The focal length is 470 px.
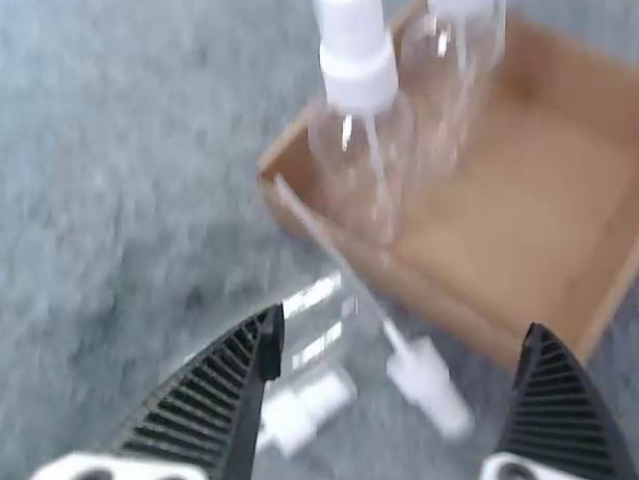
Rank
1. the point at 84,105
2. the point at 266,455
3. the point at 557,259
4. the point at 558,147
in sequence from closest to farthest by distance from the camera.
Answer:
the point at 266,455 → the point at 557,259 → the point at 558,147 → the point at 84,105

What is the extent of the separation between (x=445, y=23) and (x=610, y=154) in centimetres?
15.4

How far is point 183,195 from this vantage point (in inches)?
10.63

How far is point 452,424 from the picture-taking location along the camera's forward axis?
21.0 centimetres

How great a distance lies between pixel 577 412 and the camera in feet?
0.28

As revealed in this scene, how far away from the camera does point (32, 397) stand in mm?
227

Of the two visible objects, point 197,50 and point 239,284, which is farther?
point 197,50

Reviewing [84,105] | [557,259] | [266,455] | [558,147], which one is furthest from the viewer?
[84,105]

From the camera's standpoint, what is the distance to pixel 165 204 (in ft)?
0.88

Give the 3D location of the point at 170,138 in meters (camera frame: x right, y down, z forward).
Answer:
(-0.090, -0.062, 0.288)

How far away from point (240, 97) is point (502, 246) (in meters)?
0.18

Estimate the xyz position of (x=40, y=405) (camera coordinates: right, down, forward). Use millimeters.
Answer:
(-132, 78, 225)

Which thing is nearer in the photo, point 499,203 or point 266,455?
point 266,455

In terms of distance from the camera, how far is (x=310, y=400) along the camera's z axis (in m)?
0.21

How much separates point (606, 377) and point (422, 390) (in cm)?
8.8

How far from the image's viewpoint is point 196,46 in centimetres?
32.1

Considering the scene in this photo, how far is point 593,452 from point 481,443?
0.467 feet

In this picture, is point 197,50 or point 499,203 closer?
point 499,203

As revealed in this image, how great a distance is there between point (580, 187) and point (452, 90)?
0.11 metres

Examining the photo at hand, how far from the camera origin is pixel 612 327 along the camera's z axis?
224 mm

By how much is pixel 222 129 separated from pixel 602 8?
0.27 meters

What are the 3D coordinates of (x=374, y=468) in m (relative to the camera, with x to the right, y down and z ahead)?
(0.024, 0.100, 0.205)

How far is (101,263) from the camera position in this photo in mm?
255
